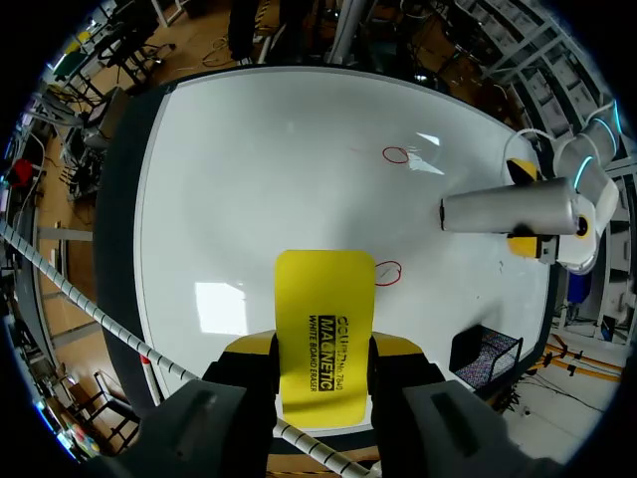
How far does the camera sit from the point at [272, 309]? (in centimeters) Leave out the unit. 23.1
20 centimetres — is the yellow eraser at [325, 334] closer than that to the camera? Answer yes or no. Yes
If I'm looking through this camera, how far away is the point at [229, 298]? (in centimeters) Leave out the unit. 22.5
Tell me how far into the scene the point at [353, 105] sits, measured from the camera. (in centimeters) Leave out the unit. 25.0
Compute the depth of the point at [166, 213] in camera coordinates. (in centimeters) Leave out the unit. 21.6
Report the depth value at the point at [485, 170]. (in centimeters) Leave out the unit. 27.7
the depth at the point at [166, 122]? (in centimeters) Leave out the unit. 21.5
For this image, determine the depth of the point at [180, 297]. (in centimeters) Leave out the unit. 21.6
